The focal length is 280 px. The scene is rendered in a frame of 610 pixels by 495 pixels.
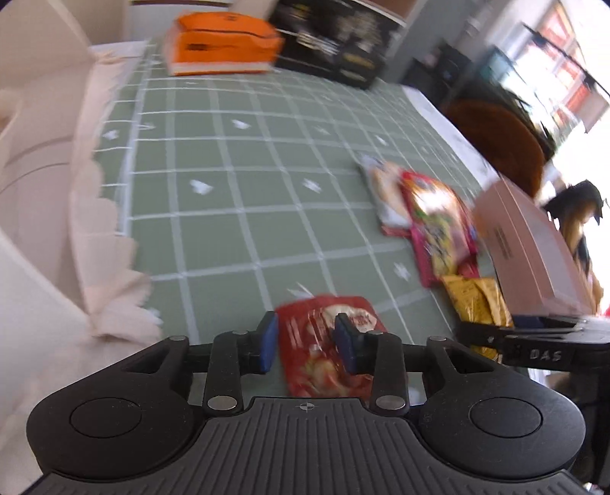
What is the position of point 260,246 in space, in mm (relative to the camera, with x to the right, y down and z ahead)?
(-33, -4, 206)

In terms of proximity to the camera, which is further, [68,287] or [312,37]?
[312,37]

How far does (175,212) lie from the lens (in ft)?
0.636

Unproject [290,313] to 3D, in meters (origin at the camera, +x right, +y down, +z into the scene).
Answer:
(-0.008, 0.033, 0.147)

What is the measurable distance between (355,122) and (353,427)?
15.77 inches

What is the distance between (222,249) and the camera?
192 mm

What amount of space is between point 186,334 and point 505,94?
2563mm

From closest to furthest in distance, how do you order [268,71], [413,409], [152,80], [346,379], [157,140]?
[413,409] → [346,379] → [157,140] → [152,80] → [268,71]

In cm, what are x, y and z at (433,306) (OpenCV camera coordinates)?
(11.6, 5.0, 23.7)

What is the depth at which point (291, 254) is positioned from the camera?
21.2 cm

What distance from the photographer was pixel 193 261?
7.06 inches

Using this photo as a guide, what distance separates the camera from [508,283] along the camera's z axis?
0.944ft

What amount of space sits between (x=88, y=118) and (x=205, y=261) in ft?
0.674

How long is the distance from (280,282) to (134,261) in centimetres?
10.1

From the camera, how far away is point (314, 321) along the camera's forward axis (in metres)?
0.143

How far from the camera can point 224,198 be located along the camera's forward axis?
8.57 inches

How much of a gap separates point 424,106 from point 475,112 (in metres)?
0.590

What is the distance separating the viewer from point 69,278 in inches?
5.24

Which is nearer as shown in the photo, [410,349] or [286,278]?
[410,349]

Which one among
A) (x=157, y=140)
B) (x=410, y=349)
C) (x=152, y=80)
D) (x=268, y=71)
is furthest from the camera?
(x=268, y=71)

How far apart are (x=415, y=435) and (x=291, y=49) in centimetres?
52.1

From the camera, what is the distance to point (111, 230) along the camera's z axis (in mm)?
163

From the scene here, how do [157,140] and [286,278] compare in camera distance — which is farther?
[157,140]
